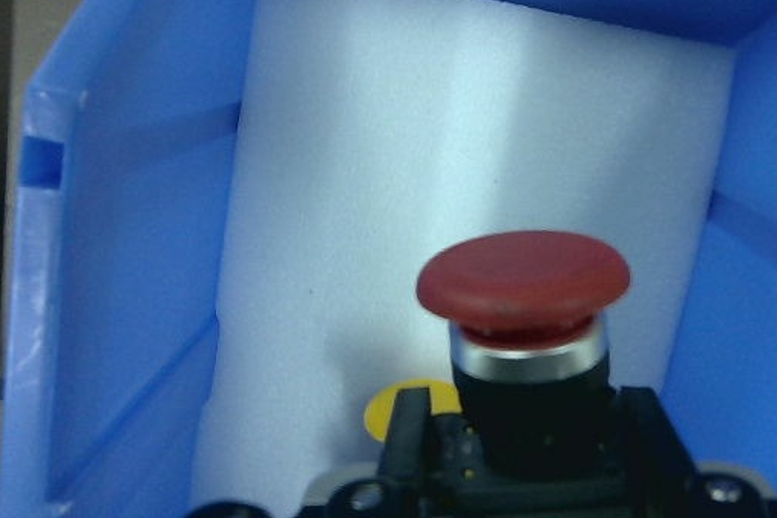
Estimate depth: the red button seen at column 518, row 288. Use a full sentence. Looking through the camera, the red button seen at column 518, row 288 is about 130 millimeters away.
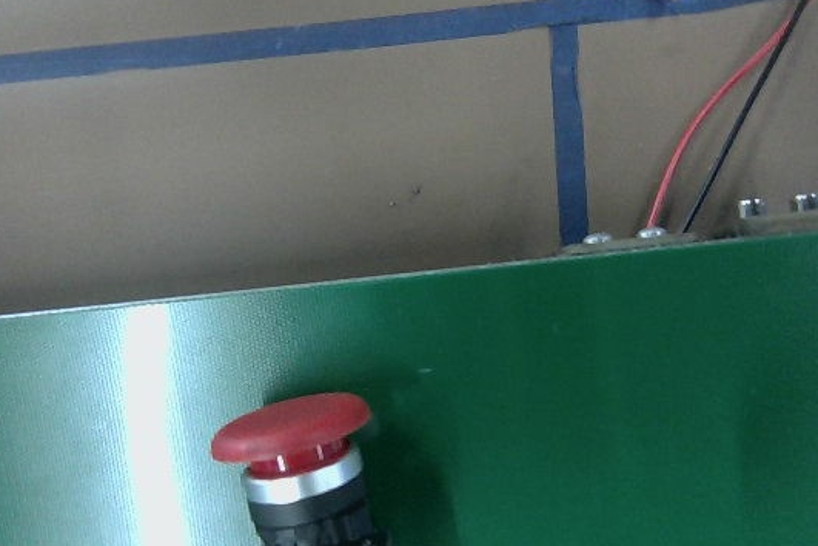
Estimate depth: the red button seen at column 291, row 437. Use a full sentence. Looking through the camera, the red button seen at column 291, row 437 is about 169 millimeters away.
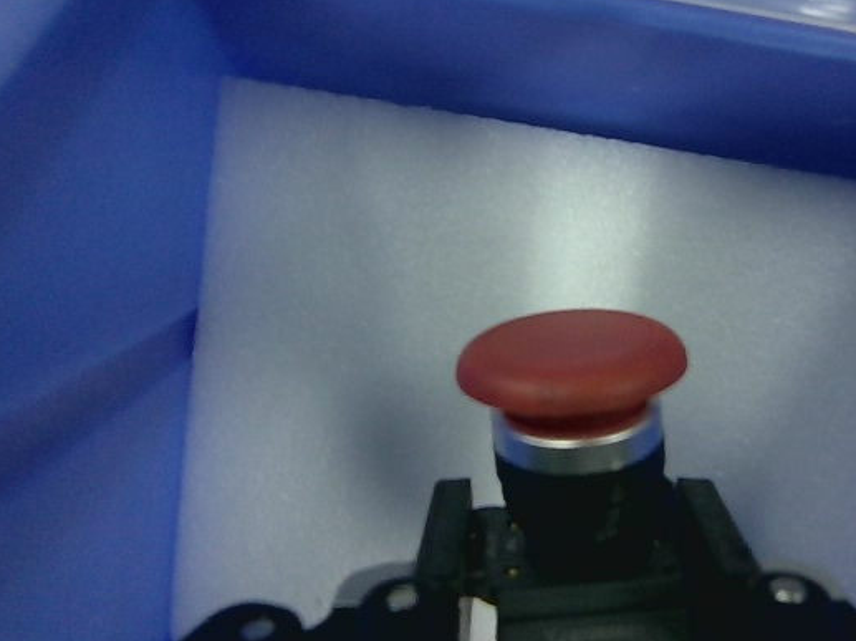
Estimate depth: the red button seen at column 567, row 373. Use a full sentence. Looking through the camera, the red button seen at column 567, row 373 is about 128 millimeters away.
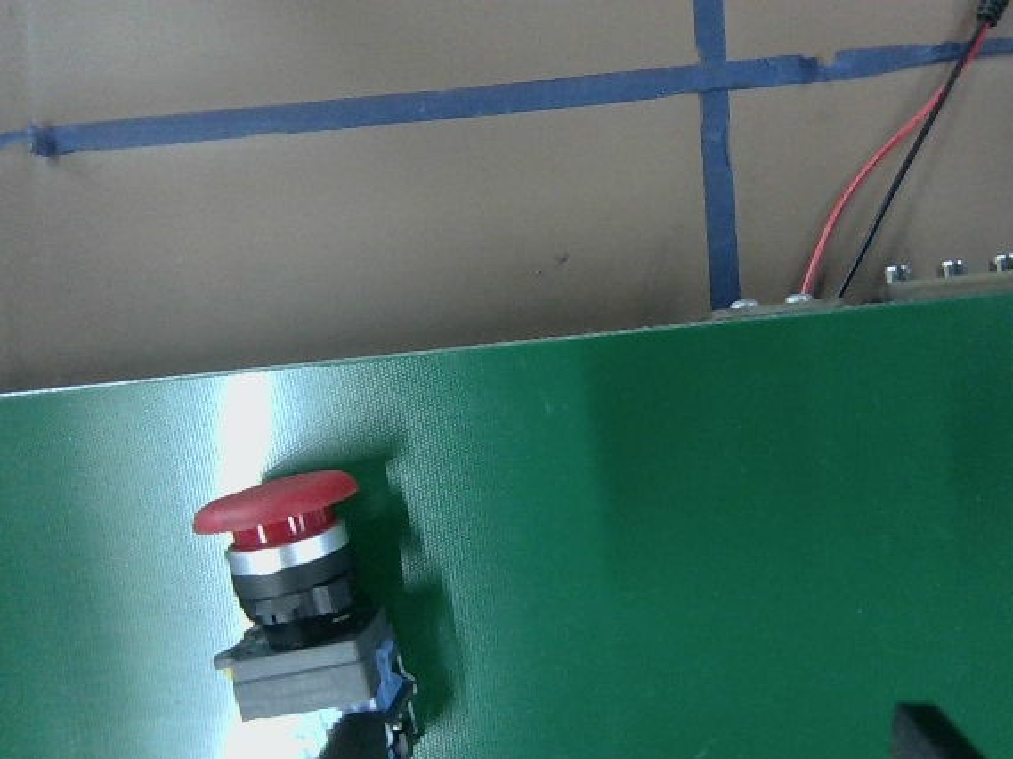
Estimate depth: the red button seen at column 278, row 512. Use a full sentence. Looking through the camera, the red button seen at column 278, row 512 is about 208 millimeters away.
